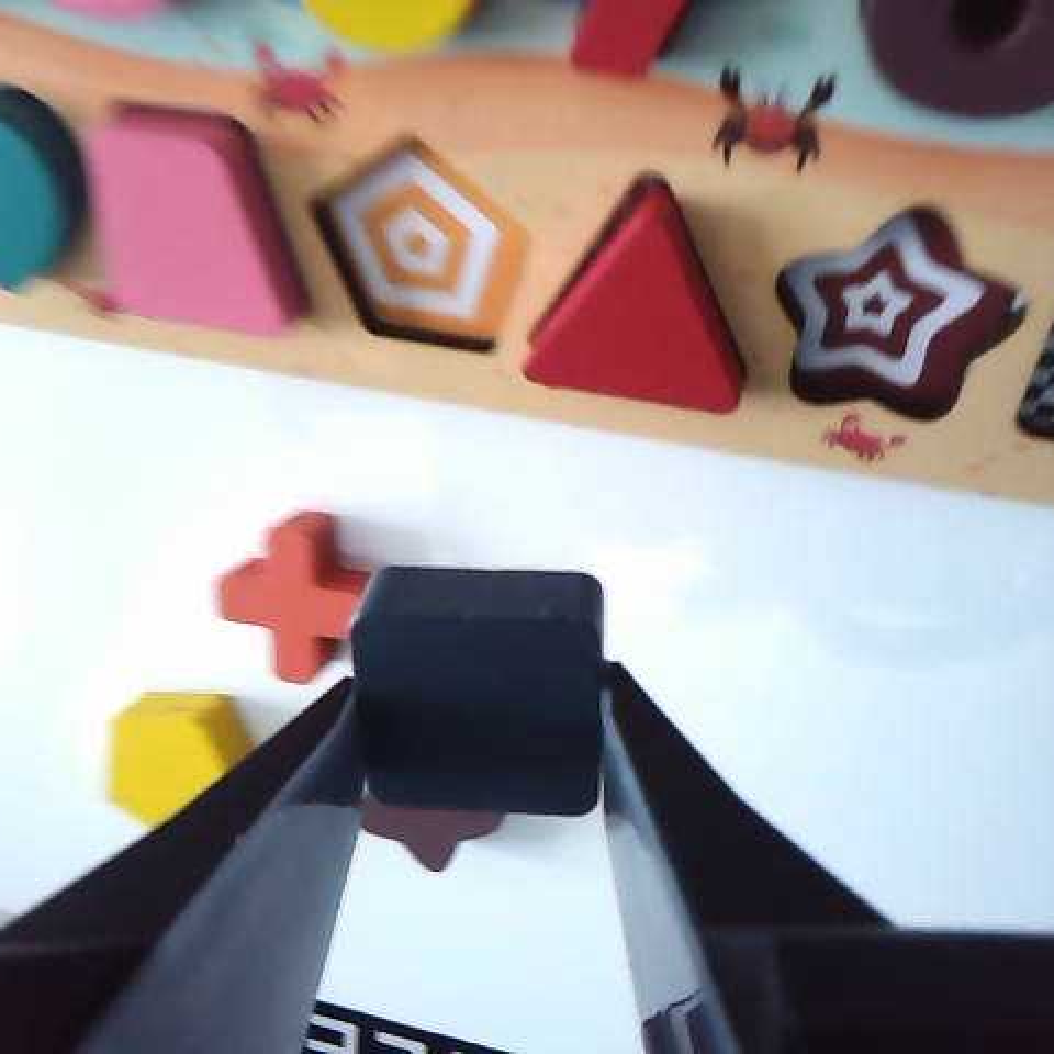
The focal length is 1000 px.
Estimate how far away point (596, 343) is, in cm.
16.1
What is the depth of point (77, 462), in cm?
21.7
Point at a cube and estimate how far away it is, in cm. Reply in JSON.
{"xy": [479, 690], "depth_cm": 11.9}
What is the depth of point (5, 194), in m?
0.177
